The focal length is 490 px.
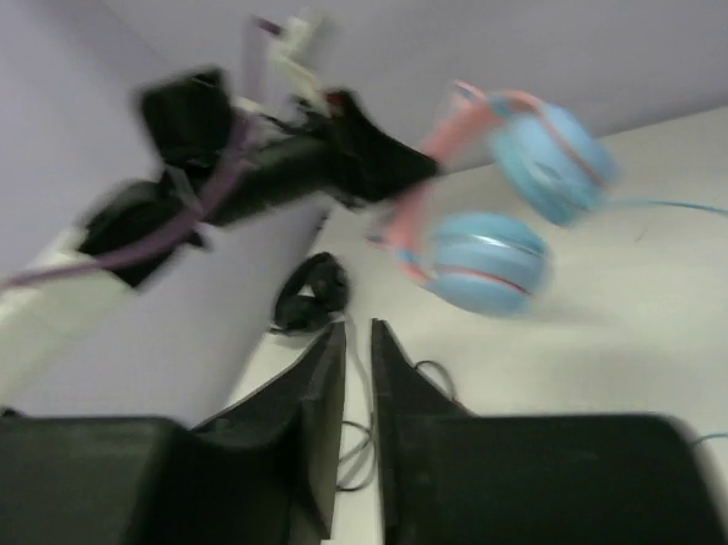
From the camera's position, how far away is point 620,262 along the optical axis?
0.53 m

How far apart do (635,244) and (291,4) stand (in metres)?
0.57

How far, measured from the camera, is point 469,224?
12.54 inches

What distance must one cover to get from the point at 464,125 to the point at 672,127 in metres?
0.35

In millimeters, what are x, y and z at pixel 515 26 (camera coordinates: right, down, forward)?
(188, -306, 591)

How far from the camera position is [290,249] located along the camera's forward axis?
1.07 m

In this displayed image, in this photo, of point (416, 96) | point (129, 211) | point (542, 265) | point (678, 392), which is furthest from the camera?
point (416, 96)

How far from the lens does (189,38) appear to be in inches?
32.94

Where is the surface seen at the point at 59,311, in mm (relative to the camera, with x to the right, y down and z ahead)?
(-219, 28, 351)

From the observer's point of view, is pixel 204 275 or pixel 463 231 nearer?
pixel 463 231

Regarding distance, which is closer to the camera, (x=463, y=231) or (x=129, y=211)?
(x=463, y=231)

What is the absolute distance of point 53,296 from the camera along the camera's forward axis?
0.35 metres

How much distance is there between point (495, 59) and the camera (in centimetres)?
64.1

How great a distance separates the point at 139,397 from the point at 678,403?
0.80 meters

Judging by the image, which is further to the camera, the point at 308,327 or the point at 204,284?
the point at 204,284

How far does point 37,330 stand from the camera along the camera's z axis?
0.35m

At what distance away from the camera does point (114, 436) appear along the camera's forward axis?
0.128 feet

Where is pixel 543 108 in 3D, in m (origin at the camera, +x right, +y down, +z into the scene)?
(0.120, -0.110, 0.320)

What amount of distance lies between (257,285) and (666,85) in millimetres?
777

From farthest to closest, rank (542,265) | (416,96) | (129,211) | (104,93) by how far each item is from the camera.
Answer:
(104,93), (416,96), (129,211), (542,265)

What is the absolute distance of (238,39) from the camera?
0.80 meters

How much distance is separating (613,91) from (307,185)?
1.508 ft

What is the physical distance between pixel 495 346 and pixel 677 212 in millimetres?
245
